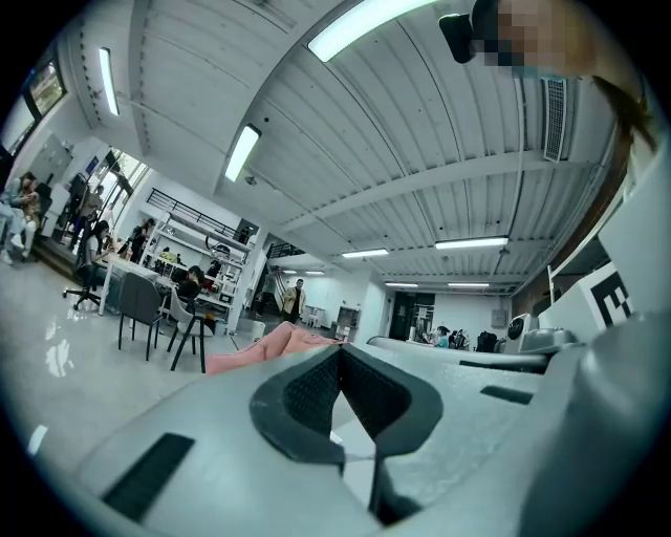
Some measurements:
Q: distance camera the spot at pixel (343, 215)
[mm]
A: 3107 mm
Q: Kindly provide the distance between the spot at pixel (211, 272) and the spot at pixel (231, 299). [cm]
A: 68 cm
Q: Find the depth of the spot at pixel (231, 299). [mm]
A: 2926 mm
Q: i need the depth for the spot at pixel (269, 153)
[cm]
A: 194 cm
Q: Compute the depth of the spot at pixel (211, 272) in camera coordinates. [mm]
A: 2678 mm
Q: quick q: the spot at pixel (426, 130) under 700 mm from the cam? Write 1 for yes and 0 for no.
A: 0
